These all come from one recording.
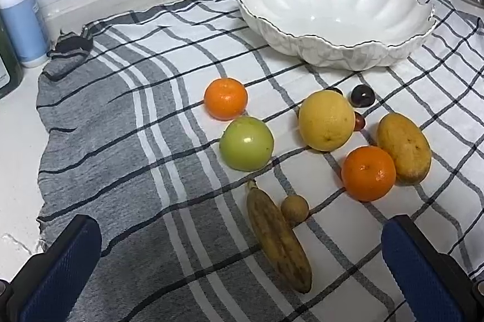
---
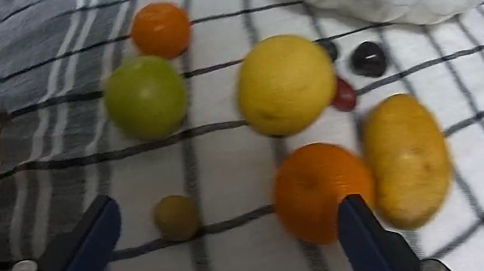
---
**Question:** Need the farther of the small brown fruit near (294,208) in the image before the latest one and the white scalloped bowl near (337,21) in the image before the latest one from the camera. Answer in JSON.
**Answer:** {"answer": "white scalloped bowl"}

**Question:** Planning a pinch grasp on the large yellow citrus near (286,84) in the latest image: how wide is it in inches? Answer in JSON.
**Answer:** {"answer_in": 2.1}

